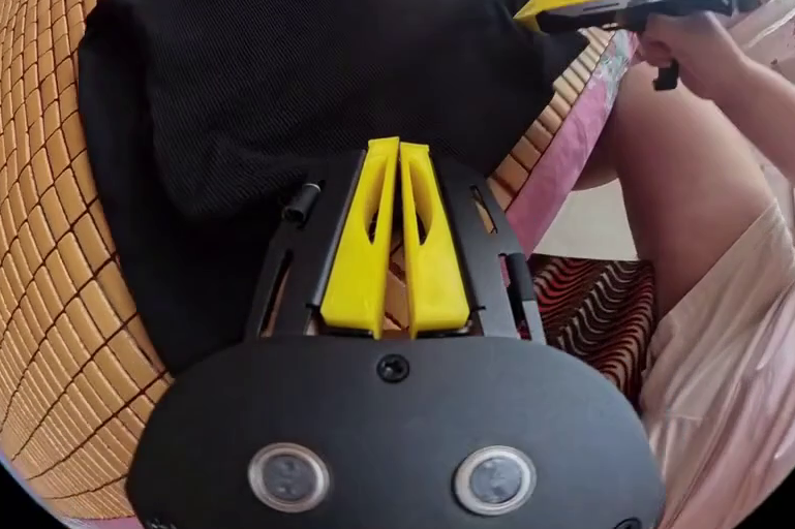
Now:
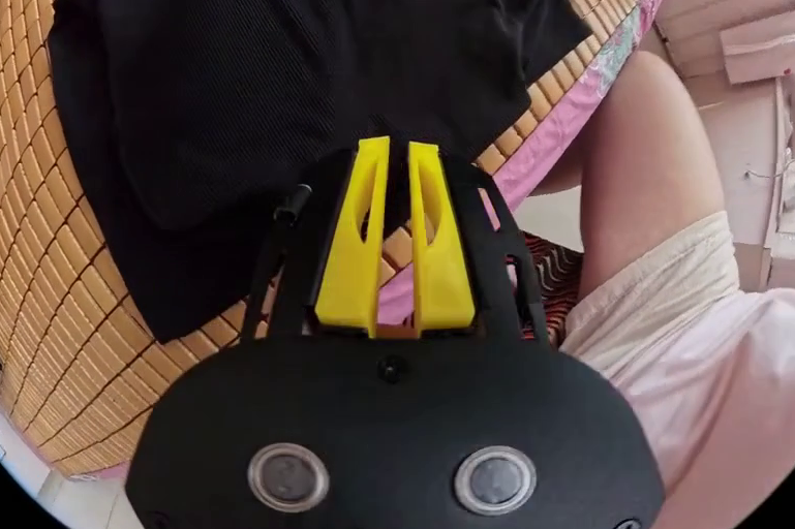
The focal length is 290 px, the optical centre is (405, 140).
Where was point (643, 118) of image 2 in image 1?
[649, 113]
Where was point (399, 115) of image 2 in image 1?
[455, 111]
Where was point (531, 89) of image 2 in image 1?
[553, 92]
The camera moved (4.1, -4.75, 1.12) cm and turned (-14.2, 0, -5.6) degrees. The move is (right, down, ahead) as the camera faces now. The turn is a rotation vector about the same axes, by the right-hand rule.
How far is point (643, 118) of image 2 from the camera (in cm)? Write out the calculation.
In image 1: (649, 113)
Lens distortion: too large to triangulate
Estimated depth ≈ 25.5 cm
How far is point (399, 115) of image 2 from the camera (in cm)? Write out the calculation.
In image 1: (455, 111)
Lens distortion: small
Without the rotation = (455, 111) rotated by (14.2, 0, 5.6) degrees = (464, 41)
Shift in y = 41 − 115 = -74 px
Pixels from centre = 41 − 140 = -99 px
Depth = (focal length × move down − pixels from centre × move ahead) ÷ shift = (290 × (-4.75) − (-99) × 1.12) ÷ (-74) = (-1377.5 − (-110.88)) ÷ (-74) = -1266.62 ÷ (-74) = 17.1 cm
